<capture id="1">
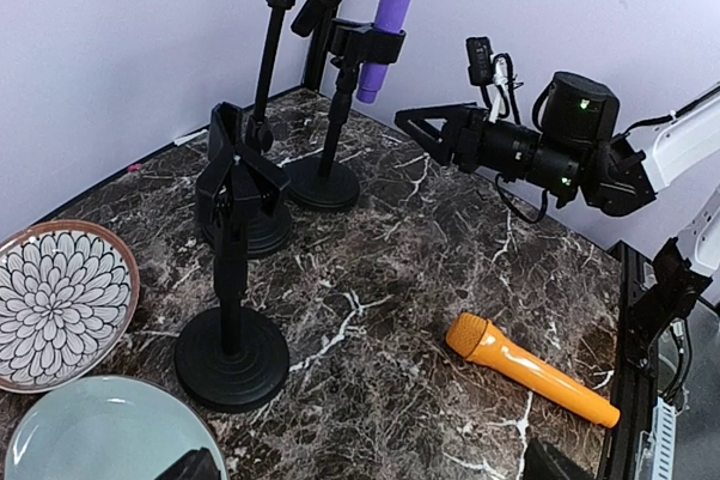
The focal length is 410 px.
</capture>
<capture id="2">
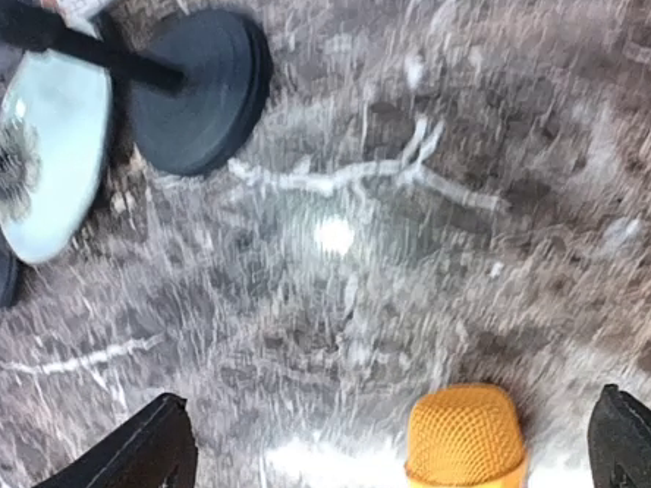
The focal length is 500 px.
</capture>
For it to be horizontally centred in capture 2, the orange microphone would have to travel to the left.
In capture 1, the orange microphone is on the right.
